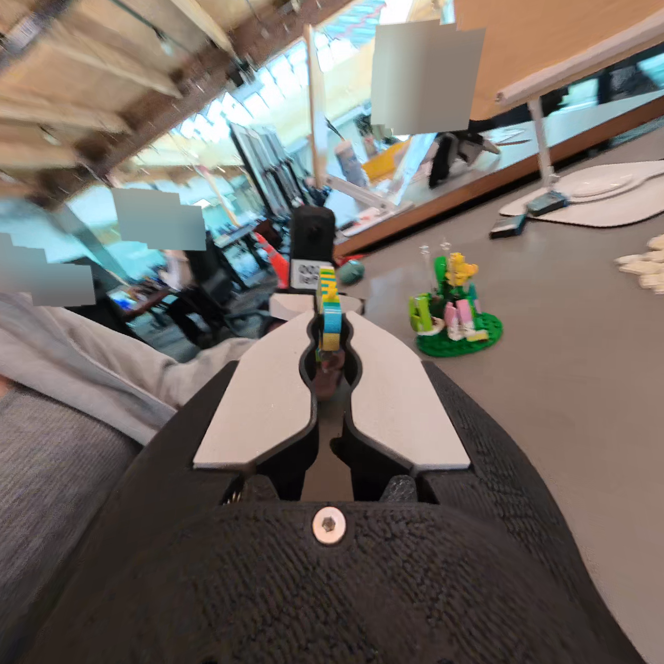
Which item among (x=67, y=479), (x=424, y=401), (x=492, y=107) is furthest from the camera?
(x=492, y=107)

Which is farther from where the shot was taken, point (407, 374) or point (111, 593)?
point (407, 374)

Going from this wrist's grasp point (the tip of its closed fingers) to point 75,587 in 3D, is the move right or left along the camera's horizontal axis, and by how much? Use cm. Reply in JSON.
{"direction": "left", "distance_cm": 4.2}

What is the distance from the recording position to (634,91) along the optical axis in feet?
6.867

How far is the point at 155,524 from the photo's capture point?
0.175ft

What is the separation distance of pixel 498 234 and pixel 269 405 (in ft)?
1.491

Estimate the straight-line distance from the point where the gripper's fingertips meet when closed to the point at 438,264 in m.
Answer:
0.213

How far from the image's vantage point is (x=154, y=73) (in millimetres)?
4374

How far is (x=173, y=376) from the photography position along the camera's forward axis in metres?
0.356

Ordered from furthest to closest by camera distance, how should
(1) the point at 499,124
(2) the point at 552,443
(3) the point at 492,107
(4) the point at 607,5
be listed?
(1) the point at 499,124, (3) the point at 492,107, (4) the point at 607,5, (2) the point at 552,443

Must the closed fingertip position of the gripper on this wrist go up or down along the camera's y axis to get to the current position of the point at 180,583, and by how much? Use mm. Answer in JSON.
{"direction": "down", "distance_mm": 47}

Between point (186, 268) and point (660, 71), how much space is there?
4018 millimetres

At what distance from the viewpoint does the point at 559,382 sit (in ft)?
0.640

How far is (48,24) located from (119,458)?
4261 mm

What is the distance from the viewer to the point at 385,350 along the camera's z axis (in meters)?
0.100

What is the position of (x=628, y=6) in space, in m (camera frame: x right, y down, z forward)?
(0.301, -0.330, 0.283)

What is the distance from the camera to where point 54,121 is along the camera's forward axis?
3.775 m

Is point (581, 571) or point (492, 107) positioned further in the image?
point (492, 107)

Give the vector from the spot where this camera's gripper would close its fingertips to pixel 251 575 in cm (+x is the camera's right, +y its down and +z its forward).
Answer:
(-1.2, 4.6, -10.1)

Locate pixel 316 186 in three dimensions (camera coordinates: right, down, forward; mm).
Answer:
(-31, -289, 553)

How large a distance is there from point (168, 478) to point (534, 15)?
0.575 meters

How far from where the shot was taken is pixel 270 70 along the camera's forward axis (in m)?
4.879

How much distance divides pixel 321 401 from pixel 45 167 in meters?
7.382

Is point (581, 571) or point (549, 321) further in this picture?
point (549, 321)

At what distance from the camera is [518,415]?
0.189 m

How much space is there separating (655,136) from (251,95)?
615.2cm

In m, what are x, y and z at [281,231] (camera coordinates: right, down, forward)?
(-0.762, -1.522, 4.219)
